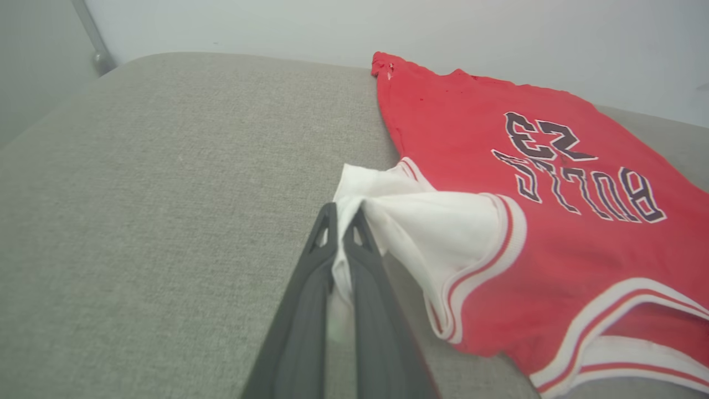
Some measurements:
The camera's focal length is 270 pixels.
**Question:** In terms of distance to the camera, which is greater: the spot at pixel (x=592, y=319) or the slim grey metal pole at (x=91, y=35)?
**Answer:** slim grey metal pole at (x=91, y=35)

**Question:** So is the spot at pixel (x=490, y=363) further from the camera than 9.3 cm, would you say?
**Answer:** Yes

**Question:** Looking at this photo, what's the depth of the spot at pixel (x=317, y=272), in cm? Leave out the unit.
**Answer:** 7.1

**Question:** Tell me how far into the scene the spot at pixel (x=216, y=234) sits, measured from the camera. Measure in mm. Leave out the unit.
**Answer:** 184

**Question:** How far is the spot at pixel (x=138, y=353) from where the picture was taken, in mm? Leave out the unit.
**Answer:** 139

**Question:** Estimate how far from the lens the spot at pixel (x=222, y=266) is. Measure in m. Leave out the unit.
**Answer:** 0.171

